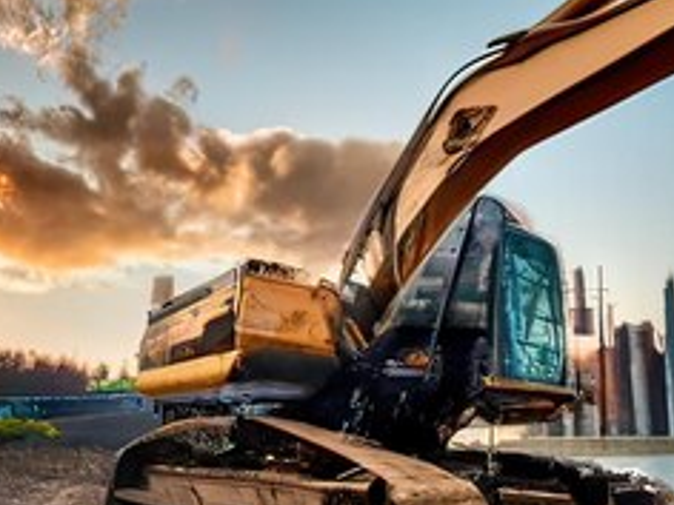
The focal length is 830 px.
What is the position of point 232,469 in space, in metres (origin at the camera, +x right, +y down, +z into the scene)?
(-0.97, 2.05, 8.00)

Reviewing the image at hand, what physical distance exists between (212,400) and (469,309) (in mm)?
2854

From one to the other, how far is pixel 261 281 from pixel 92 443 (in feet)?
62.5

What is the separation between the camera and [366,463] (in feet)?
19.9

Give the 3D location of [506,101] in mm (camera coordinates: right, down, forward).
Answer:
(1329, -1176, 6400)

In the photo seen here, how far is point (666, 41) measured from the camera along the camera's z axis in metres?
5.46

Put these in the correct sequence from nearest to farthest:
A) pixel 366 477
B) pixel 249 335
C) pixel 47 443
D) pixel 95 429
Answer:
1. pixel 366 477
2. pixel 249 335
3. pixel 47 443
4. pixel 95 429

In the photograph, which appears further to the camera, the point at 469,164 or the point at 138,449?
the point at 138,449

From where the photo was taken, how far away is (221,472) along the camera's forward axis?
25.9 ft

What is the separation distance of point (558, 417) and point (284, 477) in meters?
2.51

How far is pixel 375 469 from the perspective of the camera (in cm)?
592

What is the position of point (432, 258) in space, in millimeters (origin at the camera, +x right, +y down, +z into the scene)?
(807, 47, 6925)

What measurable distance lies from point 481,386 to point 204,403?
3.19m

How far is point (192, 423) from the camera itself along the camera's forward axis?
8439 millimetres

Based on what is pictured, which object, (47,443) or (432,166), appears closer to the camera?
(432,166)

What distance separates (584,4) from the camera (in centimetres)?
635

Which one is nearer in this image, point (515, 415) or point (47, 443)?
point (515, 415)

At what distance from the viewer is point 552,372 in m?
6.79

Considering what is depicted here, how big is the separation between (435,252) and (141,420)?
27.3 metres

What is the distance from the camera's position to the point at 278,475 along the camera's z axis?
23.1 feet

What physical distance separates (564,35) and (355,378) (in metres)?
3.56

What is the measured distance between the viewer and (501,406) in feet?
22.6

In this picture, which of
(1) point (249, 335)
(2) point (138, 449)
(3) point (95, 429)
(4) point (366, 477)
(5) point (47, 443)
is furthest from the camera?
(3) point (95, 429)
